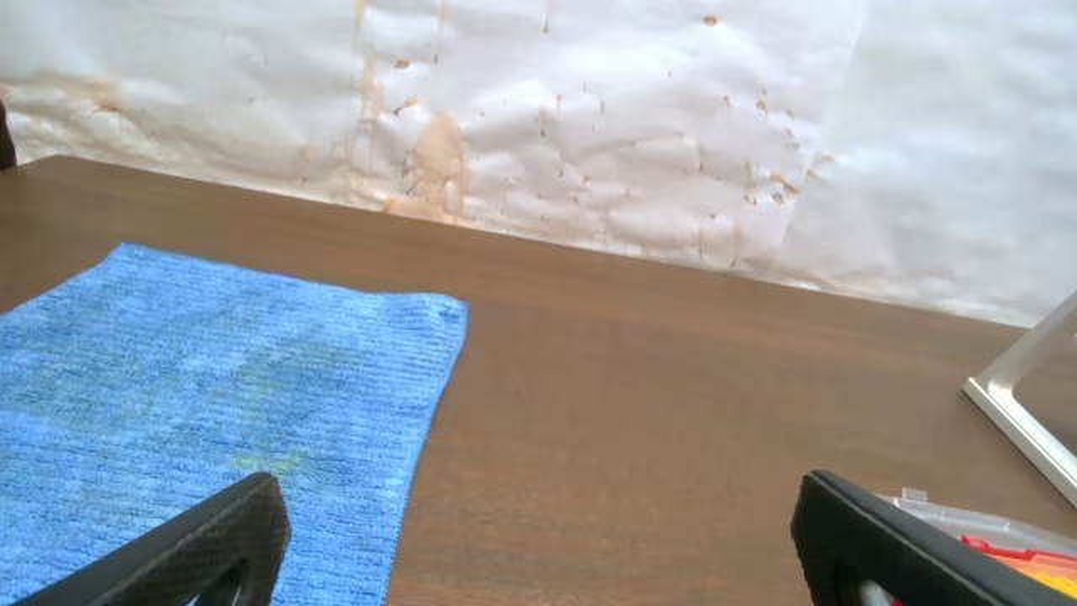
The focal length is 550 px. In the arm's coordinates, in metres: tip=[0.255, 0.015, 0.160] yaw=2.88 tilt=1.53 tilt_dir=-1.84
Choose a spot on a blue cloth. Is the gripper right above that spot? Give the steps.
Blue cloth: at (199, 372)
Spot straight below the gripper: below the picture
Offset right in the picture ≈ -0.196 m
Offset up in the picture ≈ 0.201 m
Picture right, in the arm's axes = (cos(yaw), sin(yaw)) = (cos(2.88), sin(2.88)) = (-0.966, 0.259)
Picture up, in the arm's axes = (-sin(yaw), cos(yaw)) = (-0.259, -0.966)
Move = offset right × picture right + offset up × picture up = -0.196 × (-0.966, 0.259) + 0.201 × (-0.259, -0.966) = (0.137, -0.245) m
Target = tip + move = (0.255, 0.015) + (0.137, -0.245) = (0.392, -0.230) m
Distance to move = √(0.137² + (-0.245)²) = 0.281 m
Lined up (within 0.02 m)? 0.281 ≥ 0.02, so no
